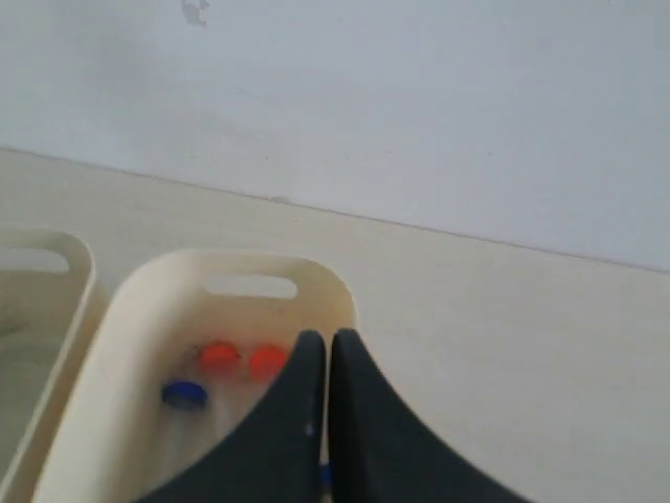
Need depth of the orange caps near (218, 356) from the camera. Use inches. Answer: about 19.0 inches
Need depth of the blue cap near (183, 393) from the camera. Use inches. Answer: about 17.7 inches
Need depth of point (254, 480) from the camera. Use inches. Answer: about 2.5 inches
Need depth of point (221, 205) from the camera. Use inches. Answer: about 25.6 inches
Need depth of point (604, 362) from the camera. Use inches. Answer: about 19.8 inches
